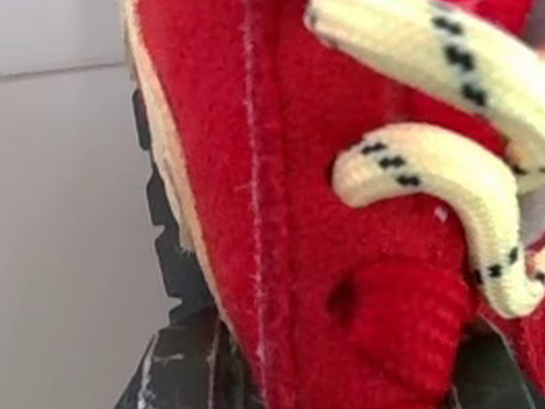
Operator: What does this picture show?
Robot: It is a close-up of a red, fuzzy shoe with a black sole and thick cream laces marked with black dashes.
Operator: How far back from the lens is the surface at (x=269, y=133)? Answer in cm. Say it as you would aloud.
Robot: Seven centimetres
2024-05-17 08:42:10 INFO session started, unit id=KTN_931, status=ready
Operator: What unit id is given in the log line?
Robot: KTN_931
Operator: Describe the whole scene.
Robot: A red, suede-like shoe fills most of the view, with cream laces dotted with black marks on the right side. A black, ridged sole edge runs along its left side, next to a plain pale grey surface. Dark gripper-like parts can be seen along the bottom edge.
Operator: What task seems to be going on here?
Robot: Probably handling or lacing a shoe.
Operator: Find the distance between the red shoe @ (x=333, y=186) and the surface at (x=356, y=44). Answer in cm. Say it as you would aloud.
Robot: One centimetre
